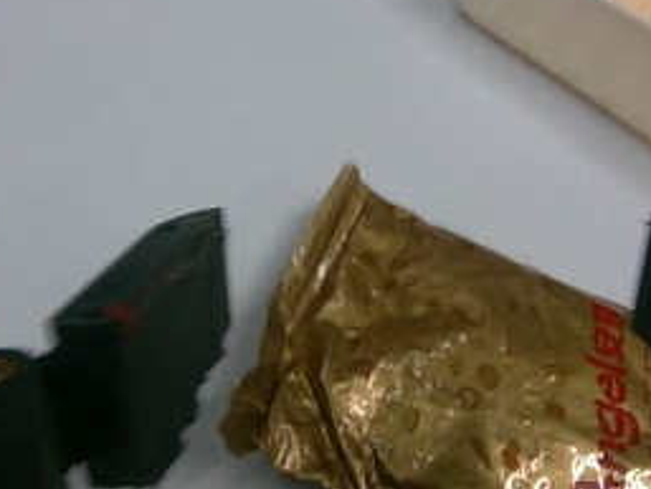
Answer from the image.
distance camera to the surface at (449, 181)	21.1 centimetres
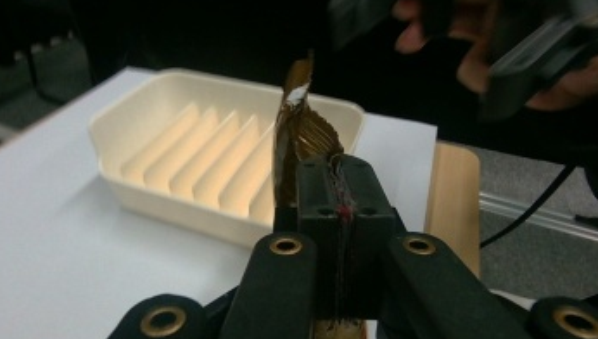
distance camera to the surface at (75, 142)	46.5 centimetres
